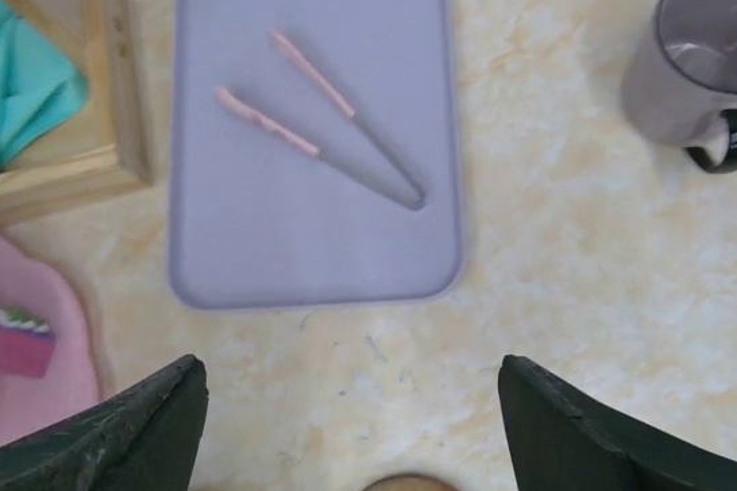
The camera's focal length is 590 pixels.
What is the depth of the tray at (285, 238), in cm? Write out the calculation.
Physical span ≈ 22.5 cm
Edges: (172, 134), (458, 134)
Span in the image = 458 - 172 = 286 px
Distance from the camera = focal length * physical span / span in the image = 590 * 22.5 / 286 = 46.4 cm
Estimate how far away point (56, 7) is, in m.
0.397
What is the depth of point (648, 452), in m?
0.083
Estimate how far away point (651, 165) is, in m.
0.412
